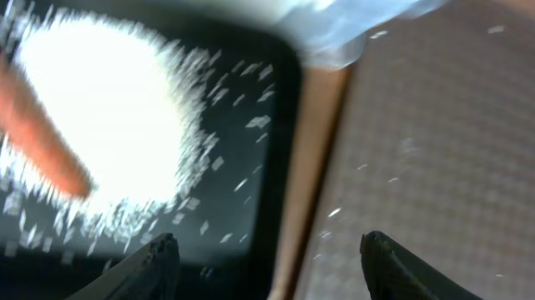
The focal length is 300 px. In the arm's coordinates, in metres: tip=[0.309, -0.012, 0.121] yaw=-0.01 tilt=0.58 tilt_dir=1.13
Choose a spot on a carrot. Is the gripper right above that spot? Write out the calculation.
Carrot: pixel (1, 93)
Spot straight below the gripper: (219, 198)
Error right in the picture: about -0.130 m
Error up in the picture: about 0.066 m
Picture right, in the arm's axes = (cos(yaw), sin(yaw)) = (cos(-0.01), sin(-0.01)) = (1.000, -0.010)
Picture up, in the arm's axes = (-sin(yaw), cos(yaw)) = (0.010, 1.000)
Move = error right * picture right + error up * picture up = -0.130 * (1.000, -0.010) + 0.066 * (0.010, 1.000) = (-0.129, 0.067) m
New position = tip + move = (0.309, -0.012) + (-0.129, 0.067) = (0.180, 0.055) m
Length of the move = sqrt((-0.129)^2 + 0.067^2) = 0.145 m
Lined up (within 0.02 m)? 0.145 >= 0.02, so no
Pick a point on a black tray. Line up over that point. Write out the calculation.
Black tray: pixel (225, 278)
Spot straight below the gripper: (219, 198)
Error right in the picture: about 0.006 m
Error up in the picture: about -0.058 m
Picture right, in the arm's axes = (cos(yaw), sin(yaw)) = (cos(-0.01), sin(-0.01)) = (1.000, -0.010)
Picture up, in the arm's axes = (-sin(yaw), cos(yaw)) = (0.010, 1.000)
Move = error right * picture right + error up * picture up = 0.006 * (1.000, -0.010) + (-0.058) * (0.010, 1.000) = (0.005, -0.058) m
New position = tip + move = (0.309, -0.012) + (0.005, -0.058) = (0.314, -0.070) m
Length of the move = sqrt(0.005^2 + (-0.058)^2) = 0.058 m
Lined up already (within 0.02 m)? 0.058 >= 0.02, so no
